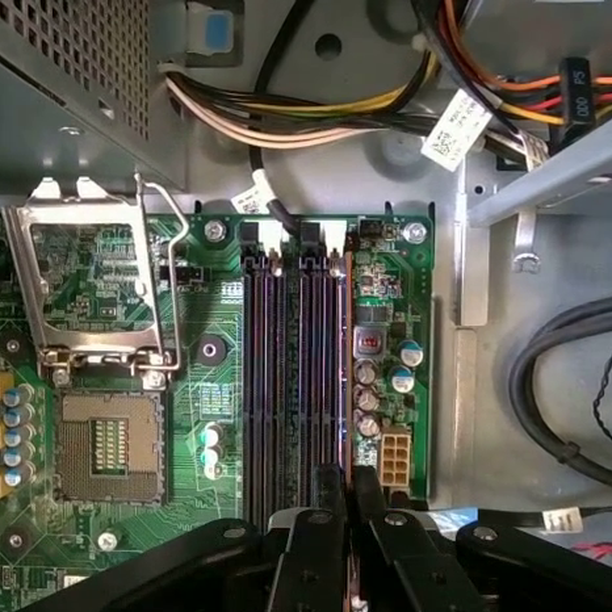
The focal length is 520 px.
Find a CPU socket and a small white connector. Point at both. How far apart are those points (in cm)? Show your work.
CPU socket: pixel (107, 445), depth ≈ 19.4 cm
Small white connector: pixel (390, 460), depth ≈ 18.2 cm
Difference across the image ≈ 10.4 cm
Depth difference = 19.4 − 18.2 = 1.2 cm
Total distance = √(difference across the image² + depth difference²) = √(10.4² + 1.2²) = 10.5 cm
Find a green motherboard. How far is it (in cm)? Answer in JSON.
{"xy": [213, 394], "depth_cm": 19.2}
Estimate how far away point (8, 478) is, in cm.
18.8
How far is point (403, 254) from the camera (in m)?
0.188
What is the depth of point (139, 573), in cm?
8.8
